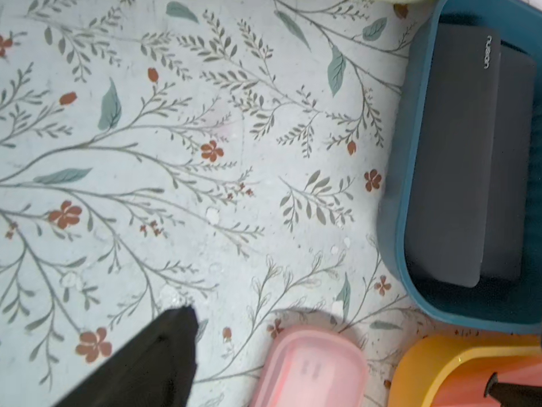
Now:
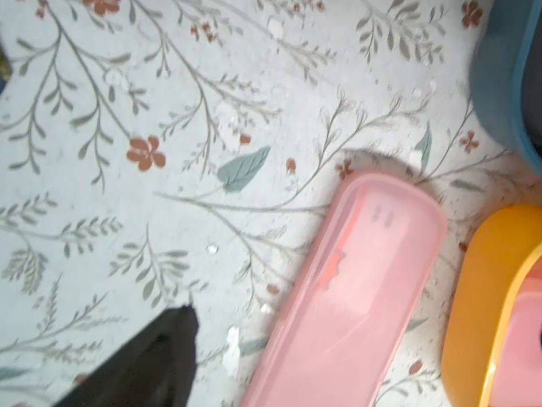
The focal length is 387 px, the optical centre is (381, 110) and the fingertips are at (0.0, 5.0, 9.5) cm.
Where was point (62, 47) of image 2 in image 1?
[25, 260]
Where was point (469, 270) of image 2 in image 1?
out of view
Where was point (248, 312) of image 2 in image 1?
out of view
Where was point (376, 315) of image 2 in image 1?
out of view
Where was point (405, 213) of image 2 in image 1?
[330, 362]
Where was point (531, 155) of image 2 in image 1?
[416, 296]
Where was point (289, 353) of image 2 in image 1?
out of view
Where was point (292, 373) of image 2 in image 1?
out of view
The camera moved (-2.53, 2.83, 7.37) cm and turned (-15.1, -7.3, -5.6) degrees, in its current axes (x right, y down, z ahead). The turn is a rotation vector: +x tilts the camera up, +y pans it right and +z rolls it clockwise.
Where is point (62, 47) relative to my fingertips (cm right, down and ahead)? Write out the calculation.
In image 1: (25, 260)
Lens distortion: small, but non-square pixels can throw off triangulation
Depth ~ 19.0 cm
Right of the camera ~ -15.7 cm
Down from the camera ~ -2.9 cm
From the fingertips = (right, down, depth) - fingertips = (-15.7, -2.9, 19.0) - (0.0, 5.0, 9.5) = (-15.7, -7.9, 9.5) cm
Would the fingertips close on that exact spot? no
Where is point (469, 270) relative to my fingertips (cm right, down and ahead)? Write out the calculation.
In image 1: out of view, so can't triangulate
Depth ~ 25.1 cm
Right of the camera ~ 5.8 cm
Down from the camera ~ 9.8 cm
From the fingertips = (right, down, depth) - fingertips = (5.8, 9.8, 25.1) - (0.0, 5.0, 9.5) = (5.8, 4.8, 15.6) cm
Would the fingertips close on that exact spot? no
